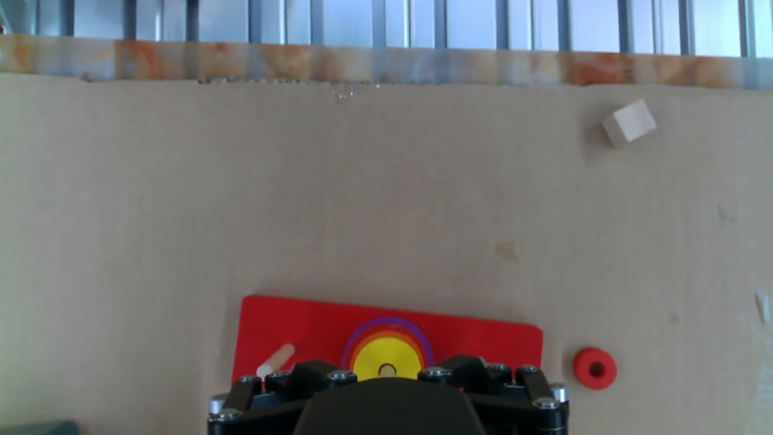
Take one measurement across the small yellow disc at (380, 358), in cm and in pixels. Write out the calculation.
Physical span ≈ 3.4 cm
Opposite edges: (355, 359), (419, 357)
Apparent span = √((419 - 355)² + (359 - 357)²) = 64 px
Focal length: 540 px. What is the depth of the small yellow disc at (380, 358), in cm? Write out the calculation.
Depth = focal length · physical span / apparent span = 540 · 3.4 / 64 = 28.7 cm
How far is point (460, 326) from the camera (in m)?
0.320
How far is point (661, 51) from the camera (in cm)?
35.0
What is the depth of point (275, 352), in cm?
31.6
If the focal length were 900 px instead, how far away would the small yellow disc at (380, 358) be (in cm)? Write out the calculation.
Depth = focal length · physical span / apparent span = 900 · 3.4 / 64 = 47.8 cm
